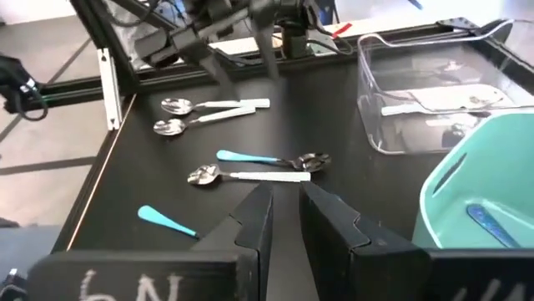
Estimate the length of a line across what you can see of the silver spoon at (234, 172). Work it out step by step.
Actual span ≈ 16.0 cm
Edge pixels: (188, 174), (298, 171)
Span in pixels = √((298 − 188)² + (174 − 171)²) = 110 px
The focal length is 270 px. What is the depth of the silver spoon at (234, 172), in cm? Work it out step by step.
Depth = focal length × actual span / span in pixels = 270 × 16.0 / 110 = 39.3 cm
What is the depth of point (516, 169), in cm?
27.7
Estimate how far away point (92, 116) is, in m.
2.093
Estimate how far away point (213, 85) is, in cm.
56.5
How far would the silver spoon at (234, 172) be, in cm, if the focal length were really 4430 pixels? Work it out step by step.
Depth = focal length × actual span / span in pixels = 4430 × 16.0 / 110 = 644.4 cm
